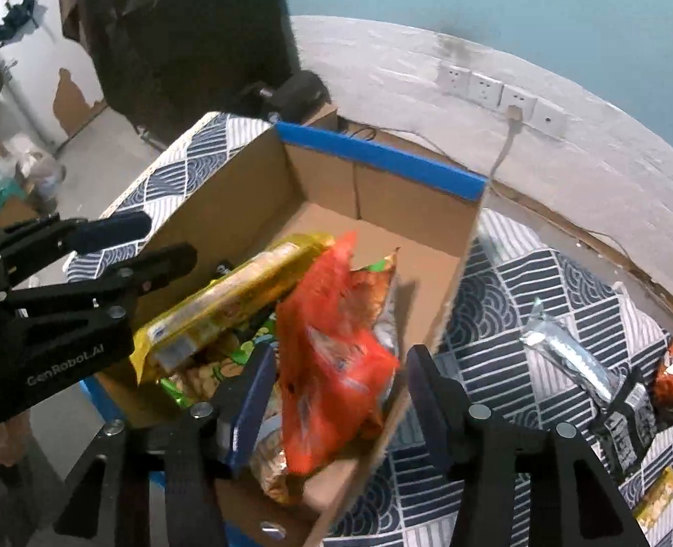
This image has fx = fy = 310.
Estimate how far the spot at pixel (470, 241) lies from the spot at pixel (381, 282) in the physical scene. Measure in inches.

They're about 3.1 inches apart.

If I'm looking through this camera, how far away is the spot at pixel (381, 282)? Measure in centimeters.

Somewhere near 23.7 centimeters.

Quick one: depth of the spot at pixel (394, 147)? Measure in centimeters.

Looks like 92.7 centimeters.

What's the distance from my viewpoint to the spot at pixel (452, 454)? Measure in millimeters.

Maybe 64 millimeters.

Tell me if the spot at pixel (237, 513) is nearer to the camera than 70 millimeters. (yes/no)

No

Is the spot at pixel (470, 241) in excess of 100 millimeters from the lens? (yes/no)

Yes

